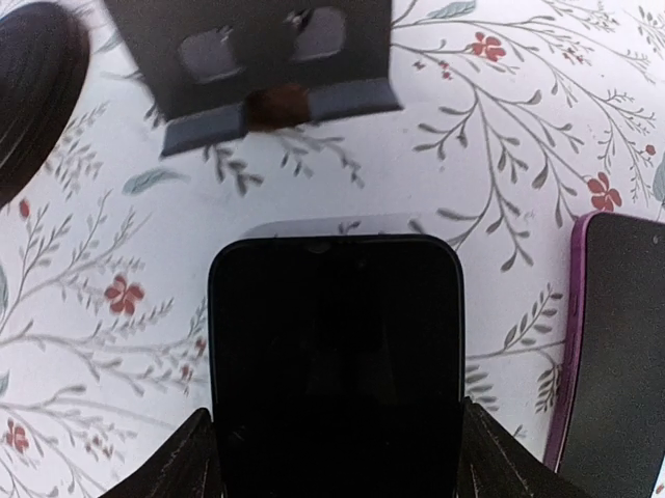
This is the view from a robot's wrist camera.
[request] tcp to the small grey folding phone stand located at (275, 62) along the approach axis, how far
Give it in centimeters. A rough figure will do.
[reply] 3 cm
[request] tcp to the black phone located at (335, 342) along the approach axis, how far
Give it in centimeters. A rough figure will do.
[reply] 1 cm
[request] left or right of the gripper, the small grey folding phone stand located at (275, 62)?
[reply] left
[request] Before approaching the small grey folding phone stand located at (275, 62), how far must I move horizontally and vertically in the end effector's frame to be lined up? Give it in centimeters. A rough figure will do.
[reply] 2 cm left; 10 cm up
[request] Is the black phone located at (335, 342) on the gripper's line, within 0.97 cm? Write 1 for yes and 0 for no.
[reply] 0
